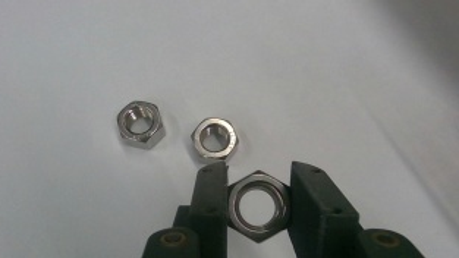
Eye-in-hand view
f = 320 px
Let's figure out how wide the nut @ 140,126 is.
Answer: 0.8 inches
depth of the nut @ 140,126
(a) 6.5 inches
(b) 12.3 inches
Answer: a
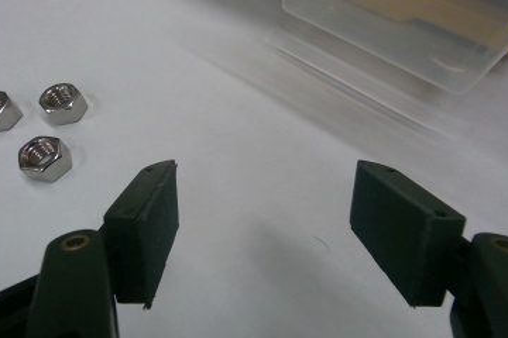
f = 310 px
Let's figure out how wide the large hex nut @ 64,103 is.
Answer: 0.8 inches
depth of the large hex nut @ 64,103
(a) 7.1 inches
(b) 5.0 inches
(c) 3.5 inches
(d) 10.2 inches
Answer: a
